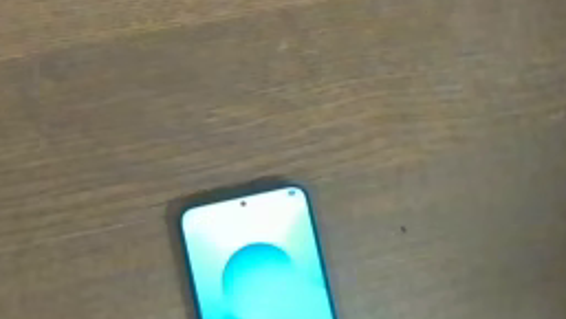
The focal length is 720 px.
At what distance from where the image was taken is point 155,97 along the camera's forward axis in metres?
0.41

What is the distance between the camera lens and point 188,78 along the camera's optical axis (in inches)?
16.36

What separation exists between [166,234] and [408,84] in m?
0.17

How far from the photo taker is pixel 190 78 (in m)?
0.42

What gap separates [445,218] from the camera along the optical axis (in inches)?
17.27

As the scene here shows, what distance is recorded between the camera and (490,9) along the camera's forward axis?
46.5cm

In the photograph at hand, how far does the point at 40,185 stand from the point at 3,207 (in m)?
0.02

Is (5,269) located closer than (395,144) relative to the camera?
Yes

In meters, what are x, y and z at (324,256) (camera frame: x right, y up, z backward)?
(0.024, -0.057, -0.419)

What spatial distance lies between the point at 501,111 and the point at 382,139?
0.08 metres

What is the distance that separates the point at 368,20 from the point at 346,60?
0.03 metres

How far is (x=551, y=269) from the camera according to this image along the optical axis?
1.474 feet

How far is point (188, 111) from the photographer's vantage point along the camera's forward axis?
413 mm

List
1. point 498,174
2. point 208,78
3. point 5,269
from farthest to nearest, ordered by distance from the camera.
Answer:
point 498,174 > point 208,78 > point 5,269

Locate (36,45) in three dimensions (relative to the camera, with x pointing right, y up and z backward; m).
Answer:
(-0.140, 0.065, -0.399)

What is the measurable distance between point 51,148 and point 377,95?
7.66 inches

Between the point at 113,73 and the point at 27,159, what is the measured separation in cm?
6.8

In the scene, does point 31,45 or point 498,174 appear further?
point 498,174

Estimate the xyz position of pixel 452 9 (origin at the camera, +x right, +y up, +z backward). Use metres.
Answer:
(0.107, 0.095, -0.459)

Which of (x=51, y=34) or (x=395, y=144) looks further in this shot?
(x=395, y=144)

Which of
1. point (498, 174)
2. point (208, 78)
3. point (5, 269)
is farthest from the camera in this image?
point (498, 174)

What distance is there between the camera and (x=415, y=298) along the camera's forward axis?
427 mm

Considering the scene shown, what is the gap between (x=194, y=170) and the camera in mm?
409
